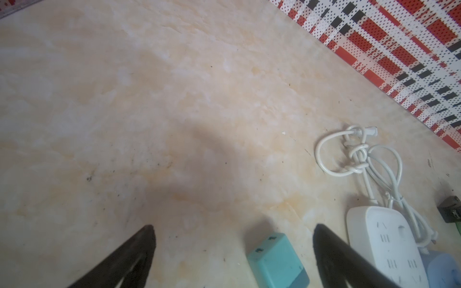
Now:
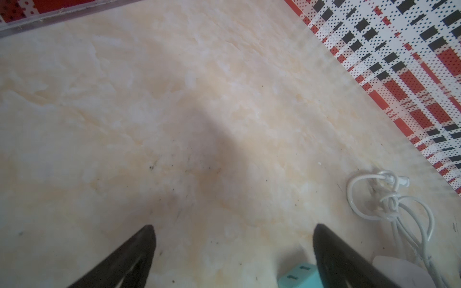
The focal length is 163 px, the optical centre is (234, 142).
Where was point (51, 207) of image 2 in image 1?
out of view
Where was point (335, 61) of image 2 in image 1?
[295, 25]
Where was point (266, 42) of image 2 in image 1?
[212, 18]
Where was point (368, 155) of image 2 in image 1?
[336, 114]
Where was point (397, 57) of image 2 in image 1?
[355, 6]
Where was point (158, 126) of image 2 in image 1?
[91, 134]
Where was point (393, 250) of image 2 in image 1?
[368, 199]
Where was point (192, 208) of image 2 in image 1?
[143, 209]
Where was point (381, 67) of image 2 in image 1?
[342, 20]
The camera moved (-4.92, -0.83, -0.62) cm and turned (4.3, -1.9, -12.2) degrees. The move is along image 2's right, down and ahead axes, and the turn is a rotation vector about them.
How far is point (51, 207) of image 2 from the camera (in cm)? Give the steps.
In image 1: out of view, so can't triangulate
Depth ≈ 11.1 cm
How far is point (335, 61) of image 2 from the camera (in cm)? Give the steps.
In image 1: (295, 25)
Lens distortion: small, but non-square pixels can throw off triangulation
Depth ≈ 41.2 cm
